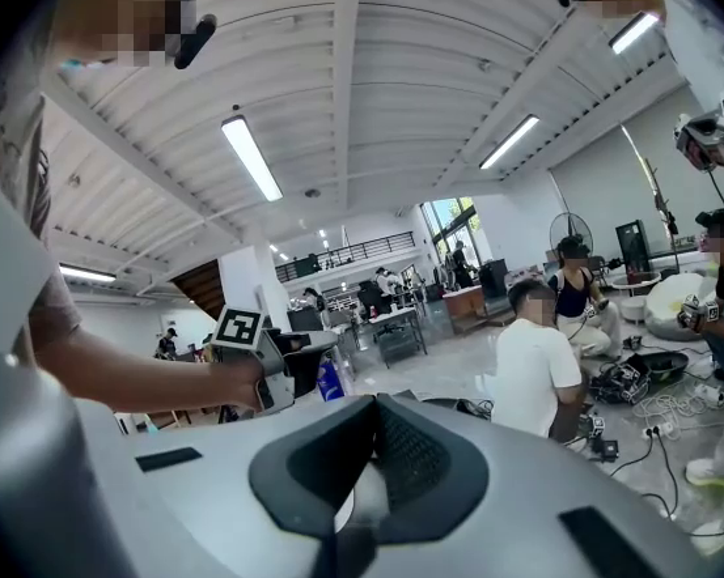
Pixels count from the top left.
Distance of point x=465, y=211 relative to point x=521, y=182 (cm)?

approx. 140.3 cm

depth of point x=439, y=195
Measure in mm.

approx. 3444 mm

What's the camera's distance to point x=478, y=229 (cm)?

approx. 414.2 cm

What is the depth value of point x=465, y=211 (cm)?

approx. 413.8 cm

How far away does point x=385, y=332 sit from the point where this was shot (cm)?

approx. 335.2 cm

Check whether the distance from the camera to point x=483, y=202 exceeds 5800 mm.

no

